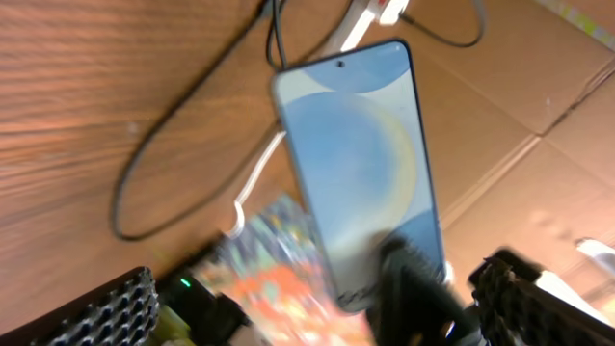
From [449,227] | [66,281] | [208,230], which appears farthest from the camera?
[449,227]

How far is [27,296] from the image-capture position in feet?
0.886

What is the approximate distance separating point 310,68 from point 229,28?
131 mm

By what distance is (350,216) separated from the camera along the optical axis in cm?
18.5

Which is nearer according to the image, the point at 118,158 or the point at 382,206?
the point at 382,206

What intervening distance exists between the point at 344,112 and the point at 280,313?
124.0 centimetres

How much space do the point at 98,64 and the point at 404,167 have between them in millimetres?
186

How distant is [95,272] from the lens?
0.340 meters

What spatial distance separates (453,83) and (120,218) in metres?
0.812

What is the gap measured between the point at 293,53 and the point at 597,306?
1051 mm

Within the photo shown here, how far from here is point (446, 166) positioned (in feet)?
2.878

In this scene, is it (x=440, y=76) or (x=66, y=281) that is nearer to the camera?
(x=66, y=281)

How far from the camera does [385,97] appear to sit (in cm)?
16.7

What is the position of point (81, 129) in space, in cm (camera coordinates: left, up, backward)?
(14.5, 2.8, -19.9)

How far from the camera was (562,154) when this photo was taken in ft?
2.523

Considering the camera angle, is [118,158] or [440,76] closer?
[118,158]

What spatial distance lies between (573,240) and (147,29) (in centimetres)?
104.8

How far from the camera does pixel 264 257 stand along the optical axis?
3.976 ft

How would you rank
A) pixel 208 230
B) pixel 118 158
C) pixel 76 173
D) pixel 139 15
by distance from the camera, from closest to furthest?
pixel 139 15, pixel 76 173, pixel 118 158, pixel 208 230

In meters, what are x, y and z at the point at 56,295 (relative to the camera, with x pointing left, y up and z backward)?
(0.248, -0.121, -0.307)

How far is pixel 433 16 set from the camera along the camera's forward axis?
2.600ft

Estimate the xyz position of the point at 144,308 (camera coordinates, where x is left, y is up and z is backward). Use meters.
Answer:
(0.047, -0.039, -0.090)

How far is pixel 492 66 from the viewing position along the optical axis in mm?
773
